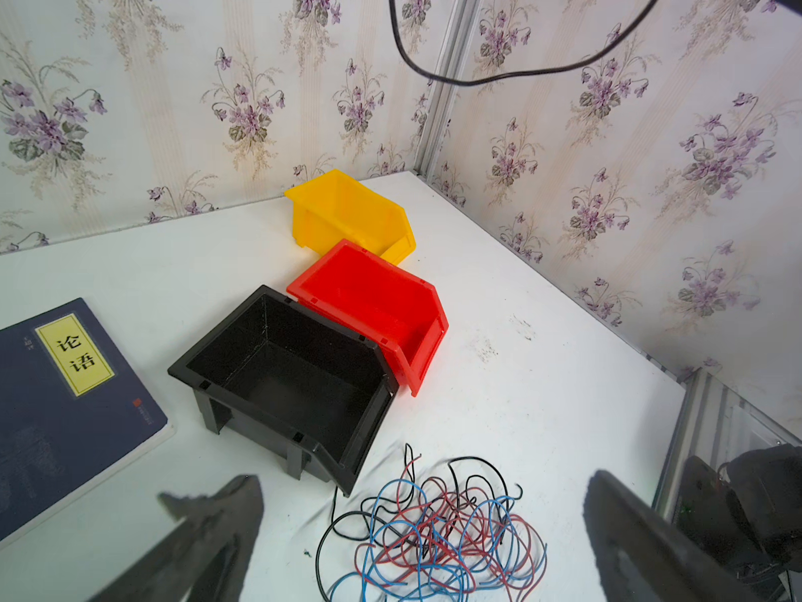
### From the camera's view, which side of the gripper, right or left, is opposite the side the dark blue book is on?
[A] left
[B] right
[B]

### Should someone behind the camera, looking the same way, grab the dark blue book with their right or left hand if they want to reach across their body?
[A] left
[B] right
[B]

